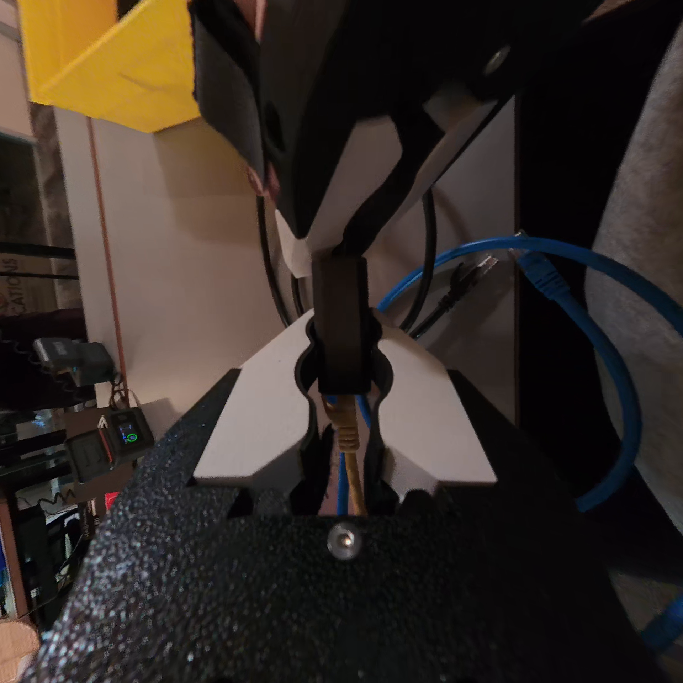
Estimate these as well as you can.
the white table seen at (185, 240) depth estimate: 0.35 meters
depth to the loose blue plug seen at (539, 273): 0.14 meters
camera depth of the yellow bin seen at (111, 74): 0.23 meters
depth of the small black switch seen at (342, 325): 0.11 meters
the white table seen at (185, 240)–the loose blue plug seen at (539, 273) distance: 0.36 meters
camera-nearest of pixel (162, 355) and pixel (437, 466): pixel (437, 466)
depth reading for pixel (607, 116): 0.15 meters
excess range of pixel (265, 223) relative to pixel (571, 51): 0.11 meters
